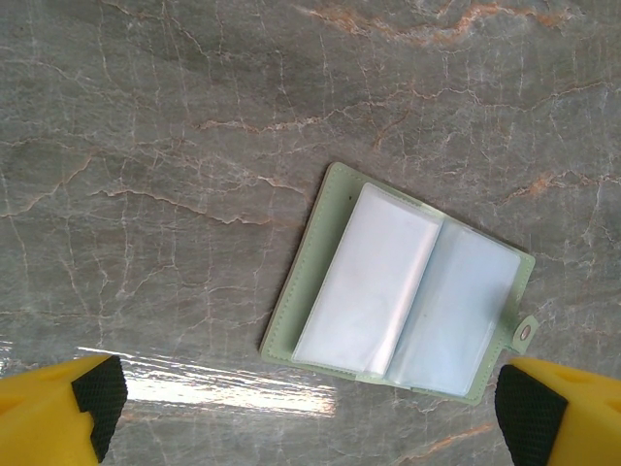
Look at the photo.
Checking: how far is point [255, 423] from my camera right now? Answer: About 19.7 centimetres.
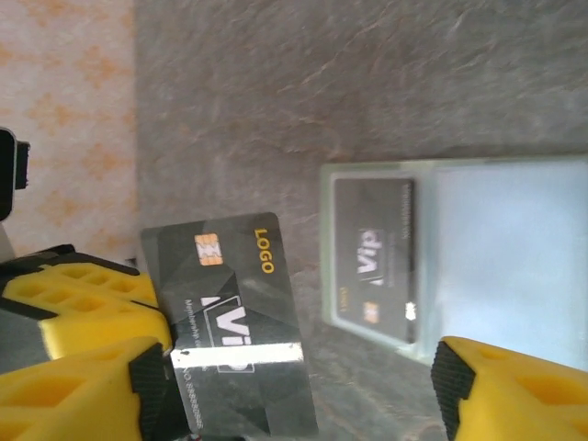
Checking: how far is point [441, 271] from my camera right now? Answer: About 16.8 centimetres.
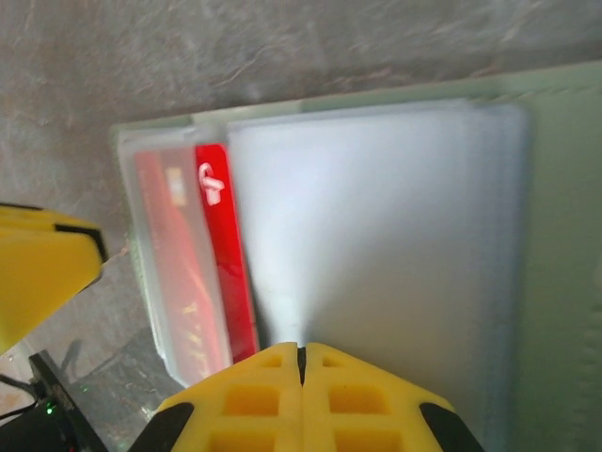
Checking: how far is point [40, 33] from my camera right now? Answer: About 17.4 centimetres.
